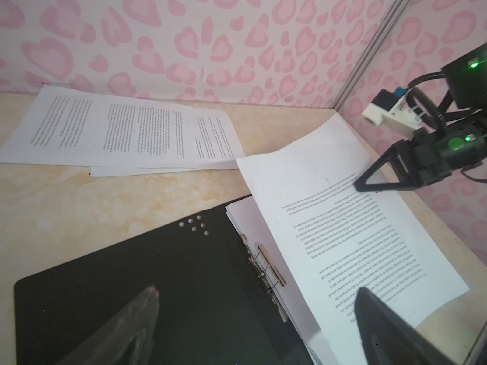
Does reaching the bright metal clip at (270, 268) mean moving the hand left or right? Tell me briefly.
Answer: Right, no doubt.
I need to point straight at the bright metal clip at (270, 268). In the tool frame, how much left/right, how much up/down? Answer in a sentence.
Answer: Shift 27mm right and 171mm down.
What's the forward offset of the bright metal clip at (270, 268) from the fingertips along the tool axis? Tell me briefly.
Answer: Approximately 170mm.
